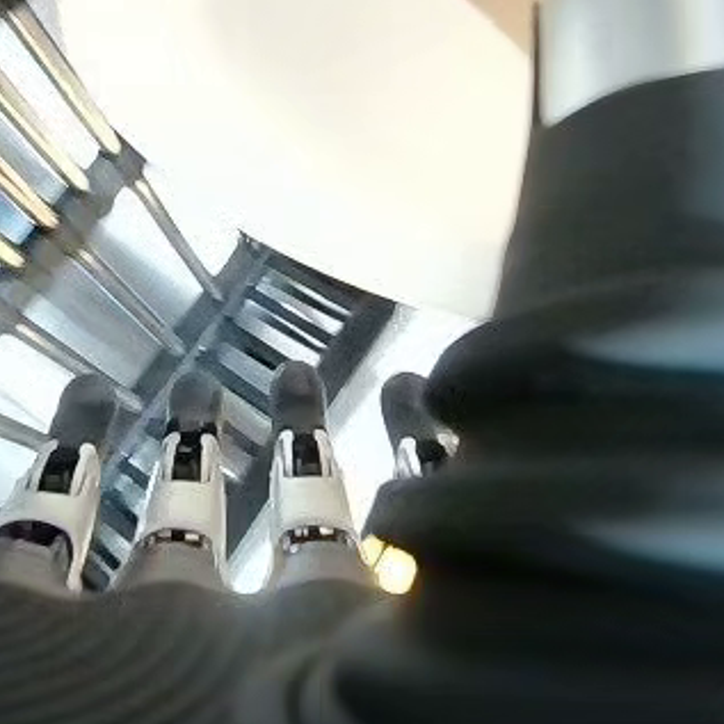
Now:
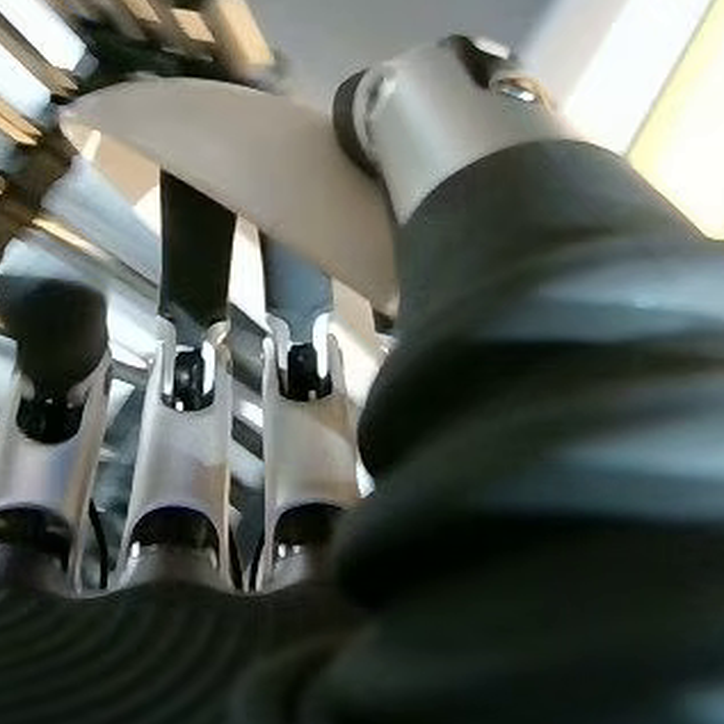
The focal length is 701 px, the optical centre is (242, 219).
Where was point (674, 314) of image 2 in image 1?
moved
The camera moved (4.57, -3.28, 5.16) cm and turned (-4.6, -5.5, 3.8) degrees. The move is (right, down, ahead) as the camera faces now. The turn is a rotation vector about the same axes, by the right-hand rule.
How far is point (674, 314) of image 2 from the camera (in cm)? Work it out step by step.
Match in image 1: it moved, so can't triangulate
Estimated depth ≈ 5.4 cm
